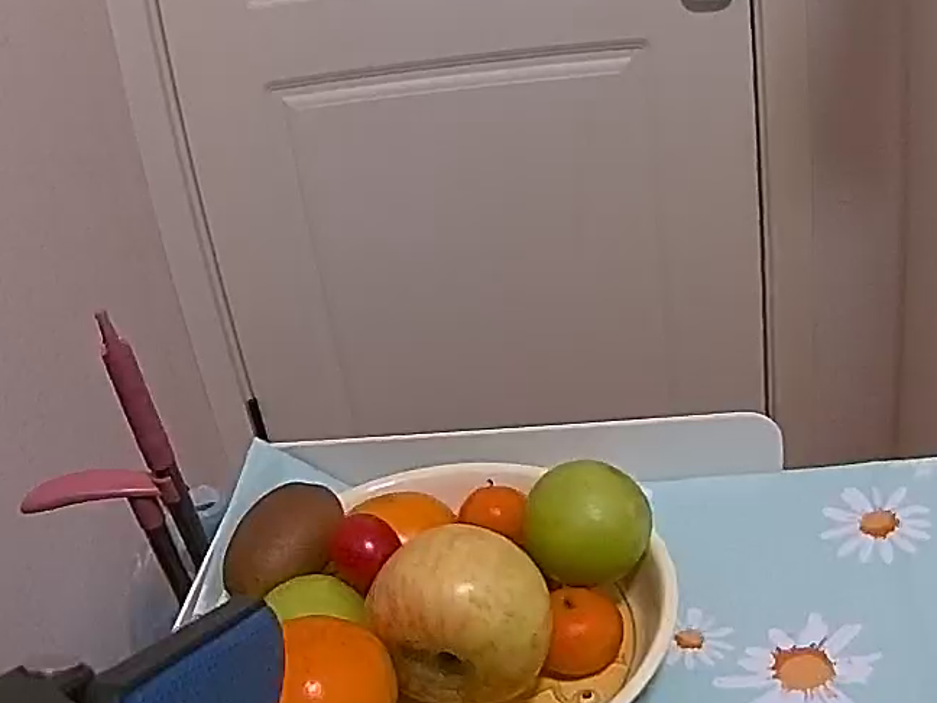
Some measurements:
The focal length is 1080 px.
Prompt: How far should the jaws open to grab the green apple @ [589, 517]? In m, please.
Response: 0.053 m

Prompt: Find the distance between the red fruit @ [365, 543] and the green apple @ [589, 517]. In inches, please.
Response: 3.7 in

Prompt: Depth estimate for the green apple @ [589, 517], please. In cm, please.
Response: 44.1 cm

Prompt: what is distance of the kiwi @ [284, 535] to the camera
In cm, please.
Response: 43.8 cm

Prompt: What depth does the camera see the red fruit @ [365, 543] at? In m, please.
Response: 0.432 m

